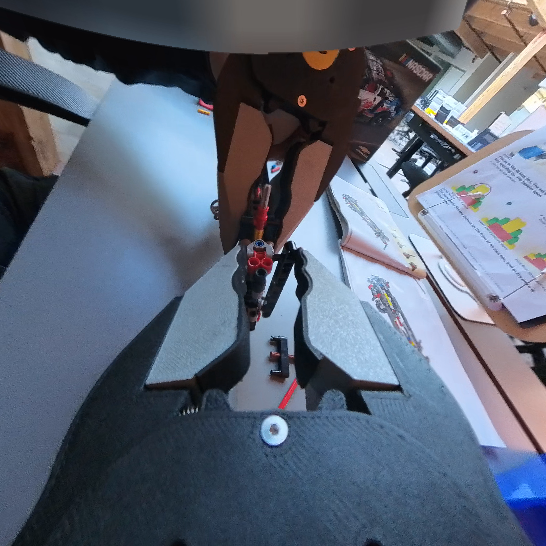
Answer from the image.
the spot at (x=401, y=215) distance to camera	61.1 centimetres
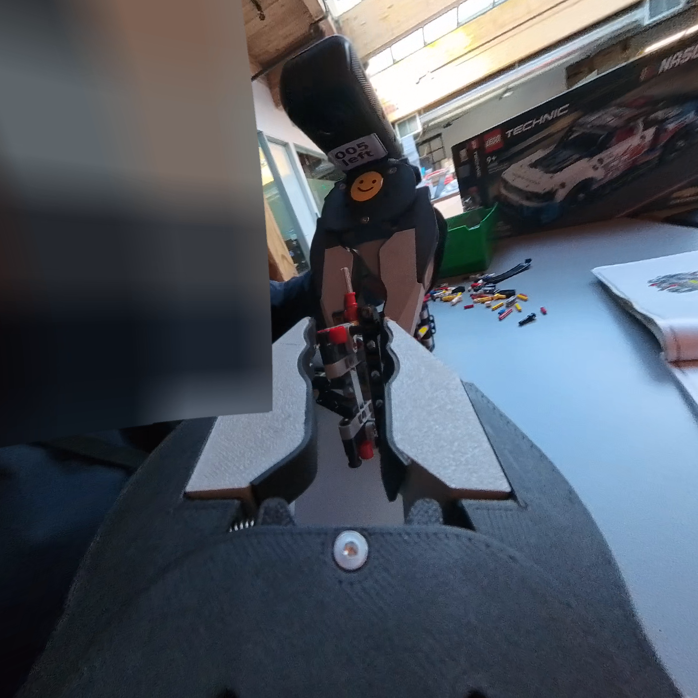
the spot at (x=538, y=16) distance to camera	491.3 centimetres
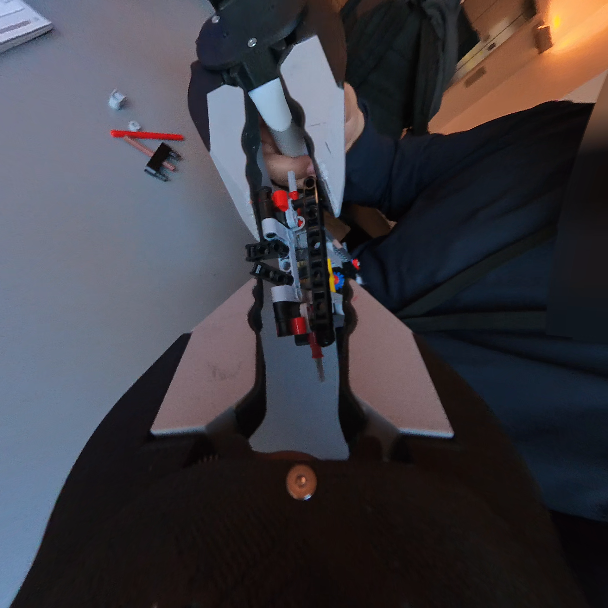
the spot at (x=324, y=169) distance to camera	12.3 centimetres
